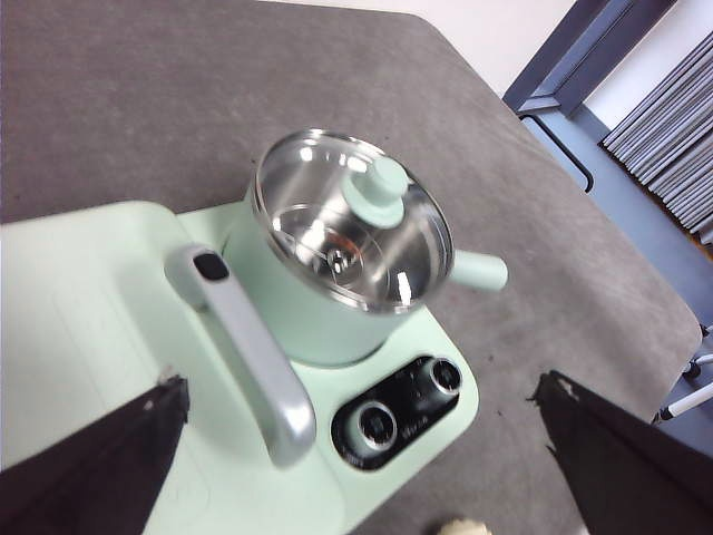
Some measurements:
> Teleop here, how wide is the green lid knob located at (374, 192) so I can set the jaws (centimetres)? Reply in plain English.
Measured across, the green lid knob located at (374, 192) comes to 4 centimetres.
